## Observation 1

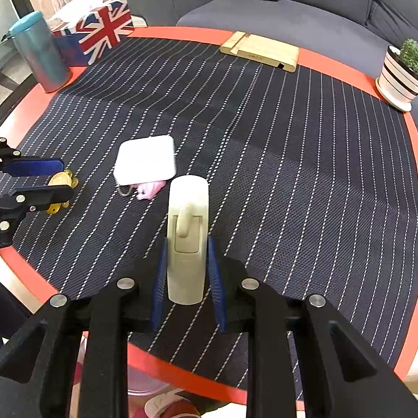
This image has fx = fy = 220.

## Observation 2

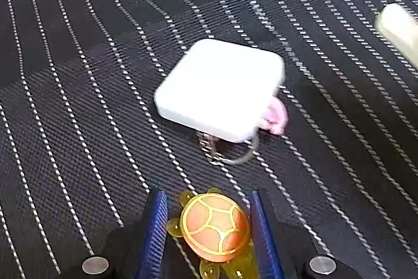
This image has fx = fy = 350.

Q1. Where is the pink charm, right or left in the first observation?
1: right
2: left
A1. 2

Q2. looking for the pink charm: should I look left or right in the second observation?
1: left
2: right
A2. 2

